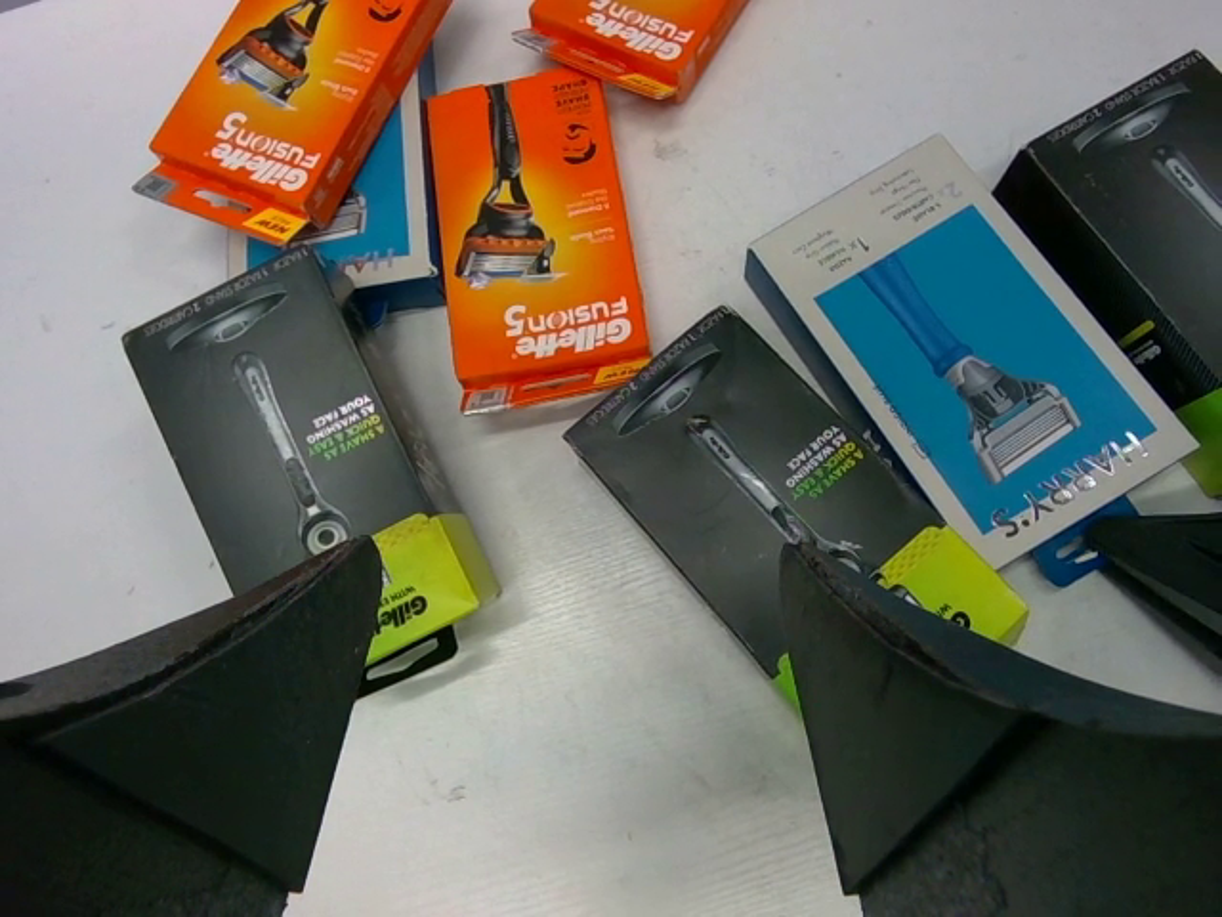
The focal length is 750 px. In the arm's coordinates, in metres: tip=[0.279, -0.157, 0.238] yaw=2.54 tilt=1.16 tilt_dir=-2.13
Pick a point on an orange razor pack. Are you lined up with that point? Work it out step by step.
Orange razor pack: pixel (646, 46)
Where the gripper would land if it went straight down: (646, 627)
Error right in the picture ~ 0.002 m
Error up in the picture ~ 0.307 m
Picture right, in the arm's axes = (cos(yaw), sin(yaw)) = (cos(2.54), sin(2.54)) = (-0.824, 0.566)
Picture up, in the arm's axes = (-sin(yaw), cos(yaw)) = (-0.566, -0.824)
Move = error right * picture right + error up * picture up = 0.002 * (-0.824, 0.566) + 0.307 * (-0.566, -0.824) = (-0.175, -0.252) m
New position = tip + move = (0.279, -0.157) + (-0.175, -0.252) = (0.104, -0.409) m
Length of the move = sqrt((-0.175)**2 + (-0.252)**2) = 0.307 m
Lined up (within 0.02 m)? 0.307 >= 0.02, so no
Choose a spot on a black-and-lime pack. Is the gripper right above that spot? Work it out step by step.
Black-and-lime pack: pixel (722, 453)
Where the gripper would land if it went straight down: (646, 627)
Error right in the picture ~ 0.037 m
Error up in the picture ~ 0.070 m
Picture right, in the arm's axes = (cos(yaw), sin(yaw)) = (cos(2.54), sin(2.54)) = (-0.824, 0.566)
Picture up, in the arm's axes = (-sin(yaw), cos(yaw)) = (-0.566, -0.824)
Move = error right * picture right + error up * picture up = 0.037 * (-0.824, 0.566) + 0.070 * (-0.566, -0.824) = (-0.070, -0.037) m
New position = tip + move = (0.279, -0.157) + (-0.070, -0.037) = (0.209, -0.194) m
Length of the move = sqrt((-0.070)**2 + (-0.037)**2) = 0.079 m
Lined up (within 0.02 m)? 0.079 >= 0.02, so no
